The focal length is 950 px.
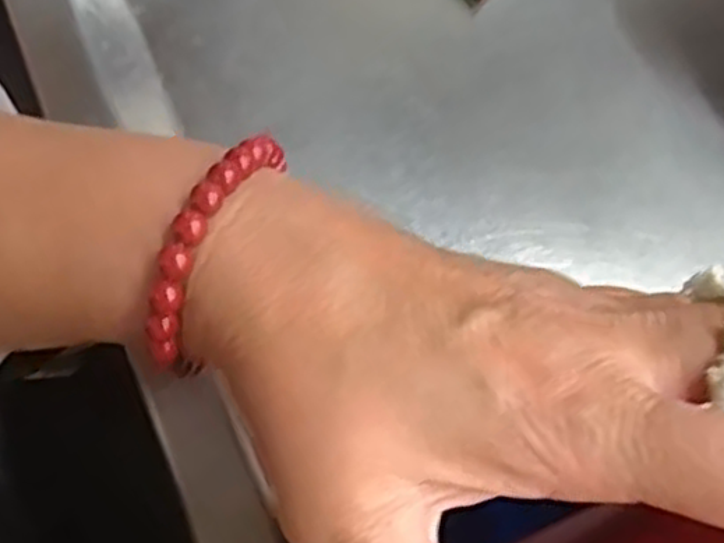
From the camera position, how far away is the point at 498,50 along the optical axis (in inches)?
29.28

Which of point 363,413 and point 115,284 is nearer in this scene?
point 363,413

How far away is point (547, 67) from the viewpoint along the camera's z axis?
741 mm

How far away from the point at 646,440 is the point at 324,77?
2.065ft

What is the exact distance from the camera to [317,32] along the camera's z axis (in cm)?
75.6

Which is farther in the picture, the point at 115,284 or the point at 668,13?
the point at 668,13

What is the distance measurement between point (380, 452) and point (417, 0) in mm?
601

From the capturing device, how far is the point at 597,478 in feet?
0.604

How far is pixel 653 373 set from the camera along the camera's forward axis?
19.7 centimetres

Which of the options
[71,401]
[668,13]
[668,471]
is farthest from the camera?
[668,13]

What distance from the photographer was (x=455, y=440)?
0.605 ft

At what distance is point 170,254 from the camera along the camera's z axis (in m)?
0.204

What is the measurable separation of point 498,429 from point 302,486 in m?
0.039

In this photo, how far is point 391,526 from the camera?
0.599ft

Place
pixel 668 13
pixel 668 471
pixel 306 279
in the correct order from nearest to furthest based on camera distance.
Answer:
pixel 668 471, pixel 306 279, pixel 668 13

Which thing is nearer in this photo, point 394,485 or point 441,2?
point 394,485

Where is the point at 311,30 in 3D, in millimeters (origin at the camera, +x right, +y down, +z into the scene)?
(-40, -194, 752)

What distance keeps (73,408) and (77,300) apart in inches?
11.37

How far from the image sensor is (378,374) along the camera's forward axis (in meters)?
0.186

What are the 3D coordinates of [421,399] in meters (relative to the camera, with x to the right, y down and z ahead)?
(0.011, 0.025, 0.185)

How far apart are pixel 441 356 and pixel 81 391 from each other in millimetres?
345

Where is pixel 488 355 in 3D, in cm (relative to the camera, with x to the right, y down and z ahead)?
(2.5, 1.7, 19.2)

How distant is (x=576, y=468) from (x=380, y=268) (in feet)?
0.183
